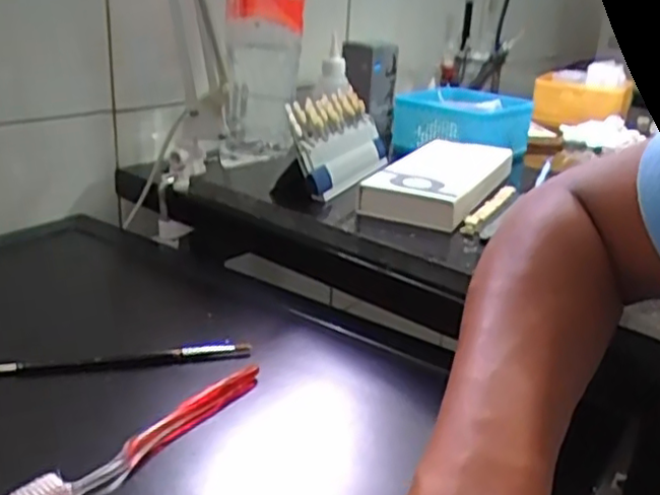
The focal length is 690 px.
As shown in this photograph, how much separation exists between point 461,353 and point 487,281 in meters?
0.049

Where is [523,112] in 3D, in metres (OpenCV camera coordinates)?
(0.224, -0.157, 0.801)

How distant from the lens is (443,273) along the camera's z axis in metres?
0.517

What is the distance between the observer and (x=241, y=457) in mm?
433

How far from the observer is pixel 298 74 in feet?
2.604

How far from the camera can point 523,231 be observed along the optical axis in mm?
409

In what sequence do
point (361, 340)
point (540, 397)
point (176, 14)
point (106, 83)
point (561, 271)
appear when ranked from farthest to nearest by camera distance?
point (106, 83) → point (176, 14) → point (361, 340) → point (561, 271) → point (540, 397)

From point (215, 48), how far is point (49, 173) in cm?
22.4

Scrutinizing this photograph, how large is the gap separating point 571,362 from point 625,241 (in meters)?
0.092

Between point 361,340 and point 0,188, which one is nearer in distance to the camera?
point 361,340

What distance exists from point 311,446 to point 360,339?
10.6 centimetres

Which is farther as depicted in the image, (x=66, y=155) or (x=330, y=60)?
(x=330, y=60)

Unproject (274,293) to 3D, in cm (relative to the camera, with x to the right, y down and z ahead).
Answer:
(-4.9, 4.1, 61.1)

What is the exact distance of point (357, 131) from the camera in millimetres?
719

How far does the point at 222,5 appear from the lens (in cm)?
73.3

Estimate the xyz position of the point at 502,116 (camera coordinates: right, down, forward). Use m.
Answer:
(0.197, -0.150, 0.790)

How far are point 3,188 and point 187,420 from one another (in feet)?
1.342

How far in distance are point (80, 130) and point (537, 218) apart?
1.611 ft

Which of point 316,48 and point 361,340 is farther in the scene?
point 316,48

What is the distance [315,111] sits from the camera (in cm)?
64.6

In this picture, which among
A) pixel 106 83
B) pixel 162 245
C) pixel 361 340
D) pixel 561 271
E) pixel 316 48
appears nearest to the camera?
pixel 561 271

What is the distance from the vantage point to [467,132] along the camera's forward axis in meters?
0.785

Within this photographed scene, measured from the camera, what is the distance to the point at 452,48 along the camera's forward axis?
1.060 m
